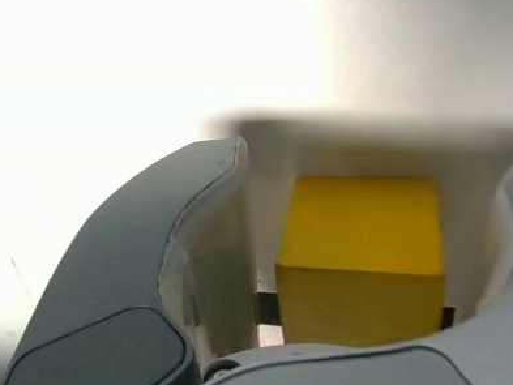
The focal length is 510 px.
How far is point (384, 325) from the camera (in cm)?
12.6
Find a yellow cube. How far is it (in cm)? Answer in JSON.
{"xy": [359, 261], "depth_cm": 12.2}
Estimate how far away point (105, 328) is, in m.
0.073
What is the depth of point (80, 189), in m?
0.182
